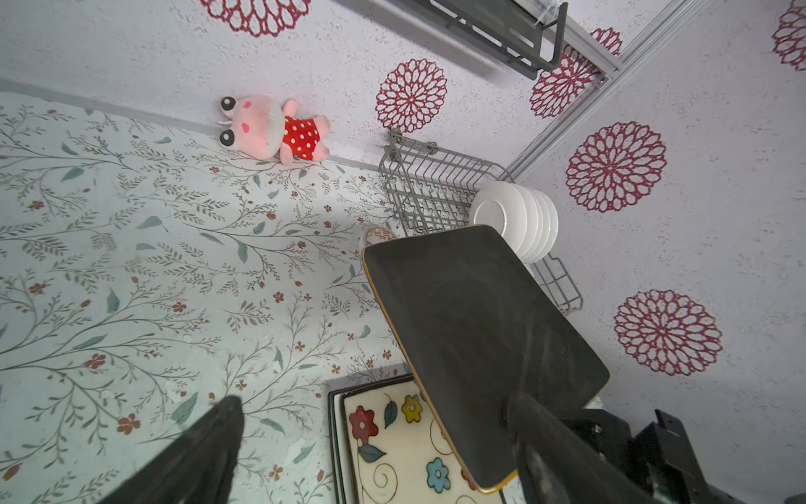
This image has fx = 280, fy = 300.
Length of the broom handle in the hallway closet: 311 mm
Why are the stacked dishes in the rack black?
They're white, not black.
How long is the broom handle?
The broom handle is 311 mm long.
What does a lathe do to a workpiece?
Spins it for shaping.
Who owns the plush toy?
Can't tell from the photo.
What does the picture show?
A gripper is by a dark rectangular board above a floral-patterned surface, with a wire rack of white dishes, a pink plush toy and pale walls with red lacy decorations.
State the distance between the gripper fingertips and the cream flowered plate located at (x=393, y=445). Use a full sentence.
From the fingertips, the distance to the cream flowered plate located at (x=393, y=445) comes to 13.4 inches.
